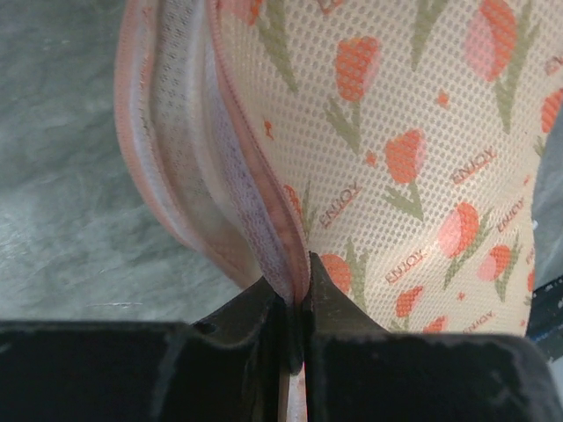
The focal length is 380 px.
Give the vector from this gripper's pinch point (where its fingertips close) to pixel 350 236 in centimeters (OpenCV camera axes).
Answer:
(2.1, -0.8, 0.7)

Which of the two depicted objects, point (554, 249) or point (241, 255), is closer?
point (241, 255)

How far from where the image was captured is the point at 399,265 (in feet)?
0.568

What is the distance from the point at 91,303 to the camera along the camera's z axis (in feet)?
0.524

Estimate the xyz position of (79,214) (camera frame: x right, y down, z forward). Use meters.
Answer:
(-0.073, 0.001, 0.144)

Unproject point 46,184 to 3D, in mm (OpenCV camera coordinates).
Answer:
(-80, -9, 137)

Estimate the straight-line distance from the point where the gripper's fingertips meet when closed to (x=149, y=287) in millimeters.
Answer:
67

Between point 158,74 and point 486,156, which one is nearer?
point 158,74

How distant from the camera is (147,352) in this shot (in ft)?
0.112

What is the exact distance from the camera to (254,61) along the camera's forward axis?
0.365ft

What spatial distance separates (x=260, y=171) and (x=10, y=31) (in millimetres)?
84

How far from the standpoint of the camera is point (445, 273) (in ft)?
0.614

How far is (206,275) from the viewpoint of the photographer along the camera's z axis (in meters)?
0.175

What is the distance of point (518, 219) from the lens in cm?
18.8

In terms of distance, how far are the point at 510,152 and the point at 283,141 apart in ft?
0.362

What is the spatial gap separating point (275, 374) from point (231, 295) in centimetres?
10.6

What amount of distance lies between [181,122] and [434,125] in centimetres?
9.5

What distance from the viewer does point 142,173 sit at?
125 mm

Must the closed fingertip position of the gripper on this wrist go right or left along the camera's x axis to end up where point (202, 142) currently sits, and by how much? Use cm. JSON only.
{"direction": "left", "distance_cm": 3.1}

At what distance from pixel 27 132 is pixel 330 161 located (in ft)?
0.327

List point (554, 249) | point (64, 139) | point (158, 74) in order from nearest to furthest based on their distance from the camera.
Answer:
point (158, 74), point (64, 139), point (554, 249)

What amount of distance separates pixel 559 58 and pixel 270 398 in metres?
0.171

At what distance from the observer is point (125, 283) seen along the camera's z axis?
162mm

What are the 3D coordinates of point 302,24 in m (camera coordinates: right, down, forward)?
(0.006, -0.056, 0.113)

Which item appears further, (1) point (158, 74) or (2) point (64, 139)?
(2) point (64, 139)

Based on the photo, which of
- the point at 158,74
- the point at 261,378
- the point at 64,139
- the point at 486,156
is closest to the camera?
the point at 261,378

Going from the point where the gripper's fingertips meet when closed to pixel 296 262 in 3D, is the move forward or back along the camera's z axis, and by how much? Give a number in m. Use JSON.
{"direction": "back", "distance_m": 0.041}
